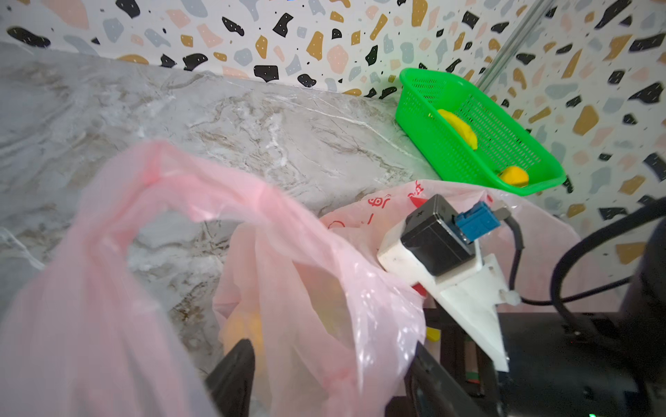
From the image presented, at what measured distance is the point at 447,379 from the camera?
6.5cm

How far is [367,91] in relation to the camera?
2.160 feet

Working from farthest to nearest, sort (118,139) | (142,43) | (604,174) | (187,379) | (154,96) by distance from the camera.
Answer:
(604,174)
(142,43)
(154,96)
(118,139)
(187,379)

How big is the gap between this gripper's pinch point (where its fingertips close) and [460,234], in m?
0.086

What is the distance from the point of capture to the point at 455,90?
2.080 ft

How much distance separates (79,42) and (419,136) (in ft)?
2.179

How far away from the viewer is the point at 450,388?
6.2 centimetres

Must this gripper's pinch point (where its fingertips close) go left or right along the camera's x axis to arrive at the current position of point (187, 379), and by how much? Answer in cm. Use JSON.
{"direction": "left", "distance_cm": 4.1}

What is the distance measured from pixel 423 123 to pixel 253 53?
39.5cm

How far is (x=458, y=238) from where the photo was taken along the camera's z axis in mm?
120

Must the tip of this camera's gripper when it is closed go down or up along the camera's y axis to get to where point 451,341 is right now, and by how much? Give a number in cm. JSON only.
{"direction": "down", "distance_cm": 2.4}

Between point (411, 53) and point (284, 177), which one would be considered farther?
point (411, 53)

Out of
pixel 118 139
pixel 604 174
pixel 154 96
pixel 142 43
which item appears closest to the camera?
pixel 118 139

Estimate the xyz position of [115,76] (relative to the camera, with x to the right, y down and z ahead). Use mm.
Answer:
(-362, -224, 395)

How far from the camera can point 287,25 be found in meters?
0.482

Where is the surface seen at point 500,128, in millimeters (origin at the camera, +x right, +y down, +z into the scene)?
(428, -207, 582)

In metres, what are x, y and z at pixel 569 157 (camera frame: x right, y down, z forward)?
(0.599, -0.139, 0.581)

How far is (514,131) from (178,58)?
76.0cm

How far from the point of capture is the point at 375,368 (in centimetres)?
8.1

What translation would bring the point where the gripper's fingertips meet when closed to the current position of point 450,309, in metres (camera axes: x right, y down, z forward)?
(0.068, -0.002, 0.036)

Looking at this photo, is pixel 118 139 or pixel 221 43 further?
pixel 221 43

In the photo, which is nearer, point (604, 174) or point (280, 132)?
point (280, 132)

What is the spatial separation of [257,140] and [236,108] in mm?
86

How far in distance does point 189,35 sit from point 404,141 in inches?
19.23

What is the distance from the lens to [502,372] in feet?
0.428

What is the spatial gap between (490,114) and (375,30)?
0.349 metres

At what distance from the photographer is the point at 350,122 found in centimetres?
53.4
